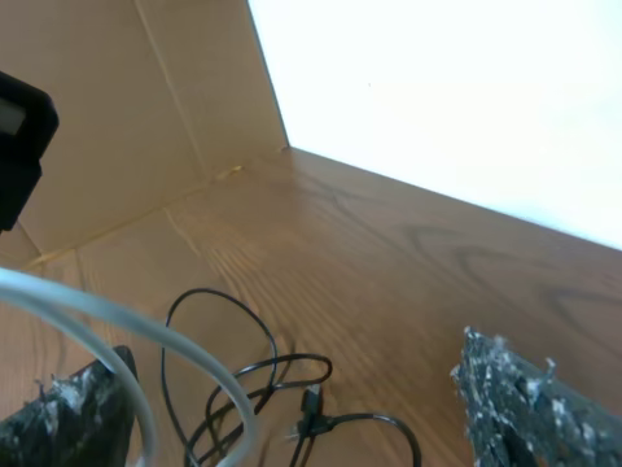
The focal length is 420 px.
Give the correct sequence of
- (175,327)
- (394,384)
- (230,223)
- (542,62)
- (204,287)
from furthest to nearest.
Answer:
(230,223)
(204,287)
(175,327)
(542,62)
(394,384)

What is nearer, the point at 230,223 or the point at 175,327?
the point at 175,327

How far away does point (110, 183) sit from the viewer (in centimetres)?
85.2

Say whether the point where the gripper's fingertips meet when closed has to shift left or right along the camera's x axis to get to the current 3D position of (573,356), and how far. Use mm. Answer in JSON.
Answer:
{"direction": "right", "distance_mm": 235}

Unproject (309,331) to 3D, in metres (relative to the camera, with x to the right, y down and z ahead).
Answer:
(-0.003, 0.112, 0.482)

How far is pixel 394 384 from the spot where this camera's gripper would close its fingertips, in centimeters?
33.2

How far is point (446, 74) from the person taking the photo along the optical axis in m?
0.56

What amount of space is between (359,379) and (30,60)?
77.6cm

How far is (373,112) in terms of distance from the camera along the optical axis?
0.71 metres

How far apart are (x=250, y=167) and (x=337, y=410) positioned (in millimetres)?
694

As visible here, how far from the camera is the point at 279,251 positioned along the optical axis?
2.114 ft

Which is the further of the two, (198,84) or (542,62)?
(198,84)

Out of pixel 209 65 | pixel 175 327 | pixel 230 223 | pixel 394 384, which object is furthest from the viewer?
pixel 209 65

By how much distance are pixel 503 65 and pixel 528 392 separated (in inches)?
19.68

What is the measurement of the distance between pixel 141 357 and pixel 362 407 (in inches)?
11.35

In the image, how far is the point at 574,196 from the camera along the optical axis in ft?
1.60

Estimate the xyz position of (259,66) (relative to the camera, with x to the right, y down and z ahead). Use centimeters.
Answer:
(-11.7, -37.6, 94.0)

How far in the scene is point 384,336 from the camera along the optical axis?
450 millimetres

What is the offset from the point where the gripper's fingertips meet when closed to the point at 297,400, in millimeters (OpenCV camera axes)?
(-8, 127, 312)

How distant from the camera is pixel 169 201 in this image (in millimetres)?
928

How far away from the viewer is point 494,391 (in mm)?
80

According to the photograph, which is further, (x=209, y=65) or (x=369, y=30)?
(x=209, y=65)

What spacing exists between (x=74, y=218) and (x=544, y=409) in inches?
36.76

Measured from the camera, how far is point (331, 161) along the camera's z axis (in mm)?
889

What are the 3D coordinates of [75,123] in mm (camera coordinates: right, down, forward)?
(-458, -213, 787)

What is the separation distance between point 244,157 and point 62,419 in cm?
95.5

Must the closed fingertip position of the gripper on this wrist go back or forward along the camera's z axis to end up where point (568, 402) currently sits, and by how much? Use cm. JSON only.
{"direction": "back", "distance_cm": 2.7}
